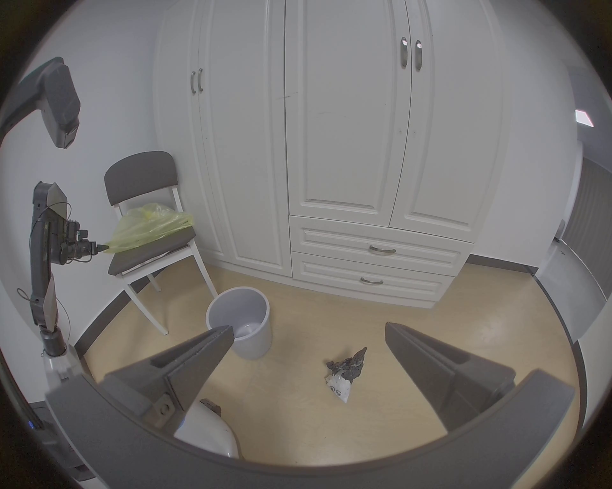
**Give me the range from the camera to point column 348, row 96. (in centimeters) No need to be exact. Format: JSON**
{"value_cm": 39}

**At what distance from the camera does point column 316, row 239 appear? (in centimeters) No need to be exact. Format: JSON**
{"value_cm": 70}

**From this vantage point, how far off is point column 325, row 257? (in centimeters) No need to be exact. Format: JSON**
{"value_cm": 74}

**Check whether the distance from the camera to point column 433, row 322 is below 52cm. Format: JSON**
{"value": false}

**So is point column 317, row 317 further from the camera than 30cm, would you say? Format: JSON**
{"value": true}

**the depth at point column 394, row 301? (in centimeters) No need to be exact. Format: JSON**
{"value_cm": 78}

